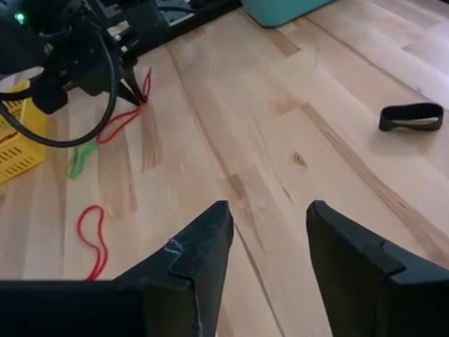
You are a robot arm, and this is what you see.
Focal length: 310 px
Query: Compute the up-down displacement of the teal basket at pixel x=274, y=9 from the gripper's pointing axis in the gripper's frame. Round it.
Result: Should be 11 cm up.
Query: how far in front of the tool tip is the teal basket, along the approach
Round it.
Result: That'd be 40 cm.
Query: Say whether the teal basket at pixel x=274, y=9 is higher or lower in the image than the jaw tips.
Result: In the image, the teal basket at pixel x=274, y=9 appears higher than the jaw tips.
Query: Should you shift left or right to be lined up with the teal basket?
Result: Right for the teal basket.
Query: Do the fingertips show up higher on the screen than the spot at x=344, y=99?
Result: No.
